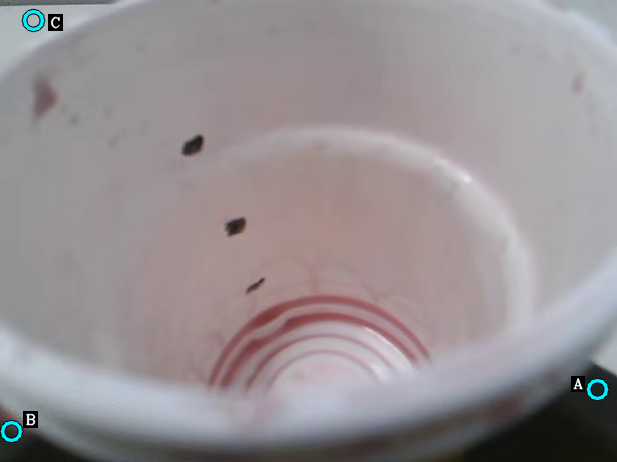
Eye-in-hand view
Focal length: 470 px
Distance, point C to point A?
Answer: 33 cm
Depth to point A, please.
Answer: 7 cm
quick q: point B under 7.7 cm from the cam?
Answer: yes
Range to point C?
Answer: 28 cm
